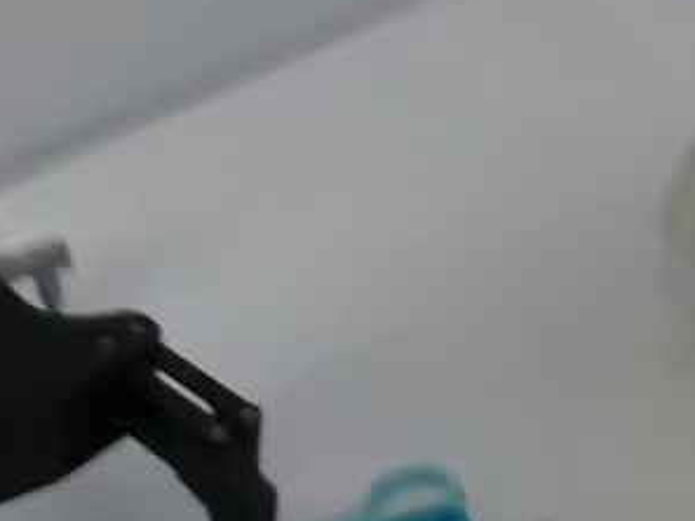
Query: How much distance separates the camera from the spot at (240, 289)? No need to be exact. Spell it out.
Result: Sixty-four centimetres
Query: Straight-line distance, the spot at (240, 289) to the spot at (677, 217)? No need to be exact. Spell it out.
Result: Twenty-two centimetres
Query: Estimate how far from the lens the spot at (118, 15) is. No need to be exact. Spell it out.
Result: Eighty-three centimetres
Query: Along the viewing direction, how far away is the spot at (677, 217)? No need to be exact. Spell it out.
Result: Forty-nine centimetres
Query: For this image, determine the depth of the spot at (146, 348). No need to be exact. Spell it out.
Result: Thirty-seven centimetres
